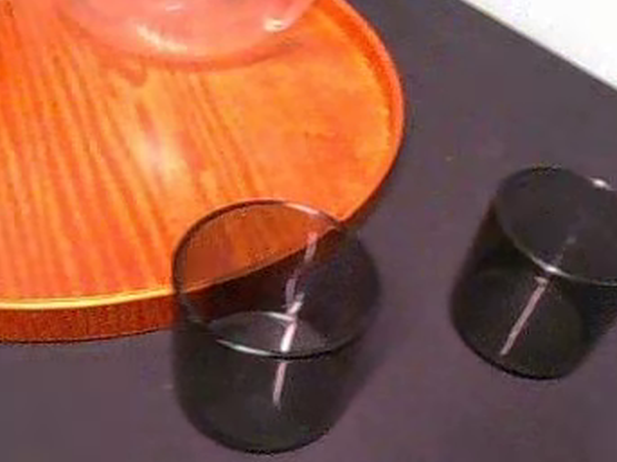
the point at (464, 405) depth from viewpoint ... 26.2 cm
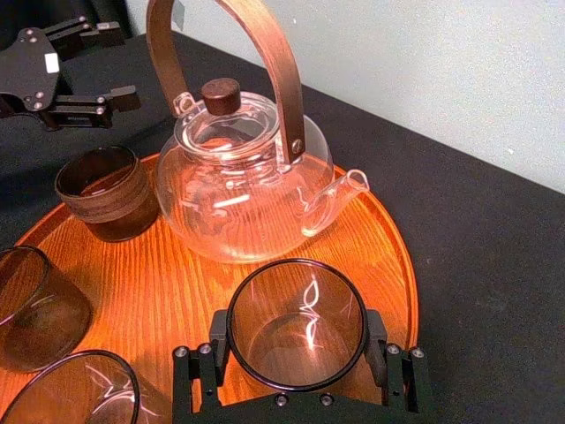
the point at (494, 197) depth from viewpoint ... 30.0 cm
